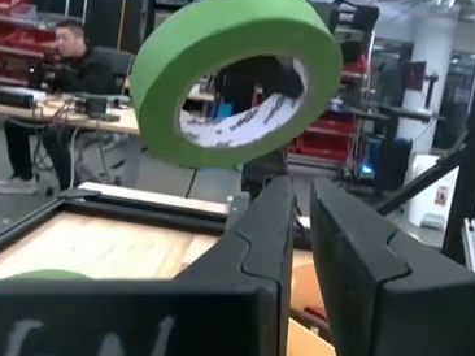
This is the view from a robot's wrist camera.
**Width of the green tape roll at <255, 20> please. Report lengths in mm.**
Roughly 106 millimetres.

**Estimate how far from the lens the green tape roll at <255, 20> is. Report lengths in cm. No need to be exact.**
Roughly 19 centimetres.

